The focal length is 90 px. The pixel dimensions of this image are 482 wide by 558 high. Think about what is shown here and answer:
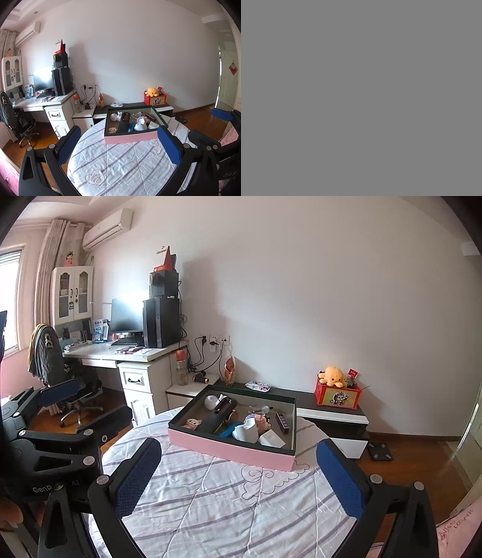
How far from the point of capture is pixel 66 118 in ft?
3.24

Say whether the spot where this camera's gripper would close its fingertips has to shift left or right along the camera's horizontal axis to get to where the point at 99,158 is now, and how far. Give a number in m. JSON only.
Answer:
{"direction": "left", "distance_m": 0.072}

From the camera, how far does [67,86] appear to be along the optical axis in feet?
3.77

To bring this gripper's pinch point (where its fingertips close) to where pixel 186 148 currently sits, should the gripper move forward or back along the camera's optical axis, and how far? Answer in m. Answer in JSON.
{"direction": "back", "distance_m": 0.073}

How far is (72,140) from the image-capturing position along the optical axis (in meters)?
0.09

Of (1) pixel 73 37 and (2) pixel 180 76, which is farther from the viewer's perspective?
(2) pixel 180 76

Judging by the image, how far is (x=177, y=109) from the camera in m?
1.68

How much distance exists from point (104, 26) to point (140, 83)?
3.610 ft

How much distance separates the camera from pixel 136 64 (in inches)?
53.11

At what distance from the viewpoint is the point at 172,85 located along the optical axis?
1.50m

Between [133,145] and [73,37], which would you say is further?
[73,37]

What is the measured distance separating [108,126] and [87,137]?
0.12m

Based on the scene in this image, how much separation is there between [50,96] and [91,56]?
0.87 m

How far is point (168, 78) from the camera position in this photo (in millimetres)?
1453

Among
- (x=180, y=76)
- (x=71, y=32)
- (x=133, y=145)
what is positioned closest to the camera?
(x=133, y=145)

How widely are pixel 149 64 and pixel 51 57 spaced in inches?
66.35

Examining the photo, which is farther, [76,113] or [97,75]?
[97,75]

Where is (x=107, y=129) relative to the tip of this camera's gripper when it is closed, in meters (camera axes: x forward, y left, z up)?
(0.288, 0.051, -0.104)

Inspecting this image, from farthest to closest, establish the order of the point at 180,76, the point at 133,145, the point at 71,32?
the point at 180,76, the point at 71,32, the point at 133,145

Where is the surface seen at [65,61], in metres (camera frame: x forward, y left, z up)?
(1.077, 0.747, 0.532)

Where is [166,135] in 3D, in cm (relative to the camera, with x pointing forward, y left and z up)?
(8.3, -5.1, -3.8)

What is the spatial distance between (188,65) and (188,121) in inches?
44.44

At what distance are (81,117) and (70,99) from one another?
283 millimetres

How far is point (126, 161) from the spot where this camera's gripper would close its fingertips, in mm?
233

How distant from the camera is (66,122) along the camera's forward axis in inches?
38.76

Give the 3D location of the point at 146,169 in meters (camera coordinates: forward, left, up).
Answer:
(0.227, -0.092, -0.230)

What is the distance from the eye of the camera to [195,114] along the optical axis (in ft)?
5.25
